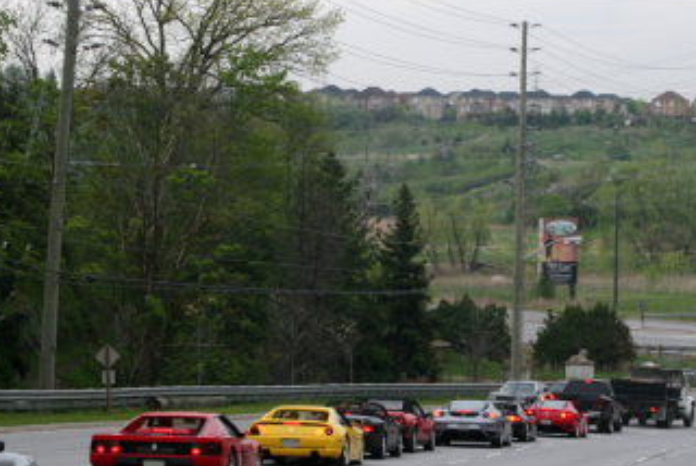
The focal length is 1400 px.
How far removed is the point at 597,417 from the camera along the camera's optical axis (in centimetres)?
4985

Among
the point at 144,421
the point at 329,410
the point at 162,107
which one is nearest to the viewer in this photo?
the point at 144,421

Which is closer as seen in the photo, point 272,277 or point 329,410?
point 329,410

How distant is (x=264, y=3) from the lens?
6152 cm

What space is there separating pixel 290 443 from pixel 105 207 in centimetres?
3704

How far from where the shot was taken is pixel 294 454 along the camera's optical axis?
27.7 metres

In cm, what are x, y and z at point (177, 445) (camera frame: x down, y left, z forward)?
(319, 256, 2112)

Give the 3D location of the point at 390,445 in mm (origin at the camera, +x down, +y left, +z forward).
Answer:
(4883, -978, 32109)

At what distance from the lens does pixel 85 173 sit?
62.7 meters

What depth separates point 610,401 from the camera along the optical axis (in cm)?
5008

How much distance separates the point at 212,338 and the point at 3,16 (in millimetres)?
18645

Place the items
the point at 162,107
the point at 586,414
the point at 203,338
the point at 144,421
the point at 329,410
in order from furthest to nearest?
the point at 203,338
the point at 162,107
the point at 586,414
the point at 329,410
the point at 144,421

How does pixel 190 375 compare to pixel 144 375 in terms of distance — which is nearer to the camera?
pixel 144 375

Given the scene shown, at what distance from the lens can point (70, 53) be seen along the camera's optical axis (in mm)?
42454

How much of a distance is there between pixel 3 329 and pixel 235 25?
56.5ft

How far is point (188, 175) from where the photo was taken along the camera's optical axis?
60.8 m

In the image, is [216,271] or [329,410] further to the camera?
[216,271]

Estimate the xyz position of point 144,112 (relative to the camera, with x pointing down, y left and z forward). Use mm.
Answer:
(-5078, 8540, 59363)

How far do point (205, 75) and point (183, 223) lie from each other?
23.3 feet

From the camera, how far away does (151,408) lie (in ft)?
143

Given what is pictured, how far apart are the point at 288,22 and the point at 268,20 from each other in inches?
43.0

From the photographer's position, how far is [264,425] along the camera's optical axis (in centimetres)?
2822

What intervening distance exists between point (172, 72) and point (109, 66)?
2.67m
